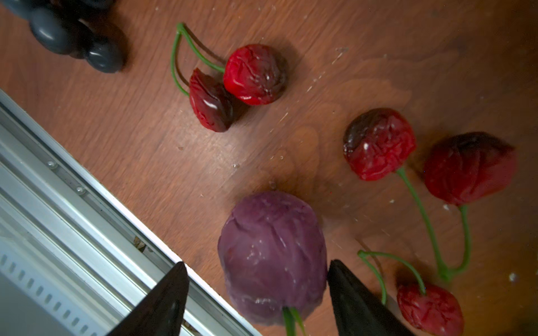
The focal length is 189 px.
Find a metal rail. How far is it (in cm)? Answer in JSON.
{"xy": [87, 204], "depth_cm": 16.3}
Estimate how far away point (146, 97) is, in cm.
12.1
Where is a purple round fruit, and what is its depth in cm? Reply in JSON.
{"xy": [272, 255], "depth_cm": 7.4}
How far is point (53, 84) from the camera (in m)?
0.131
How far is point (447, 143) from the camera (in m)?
0.089
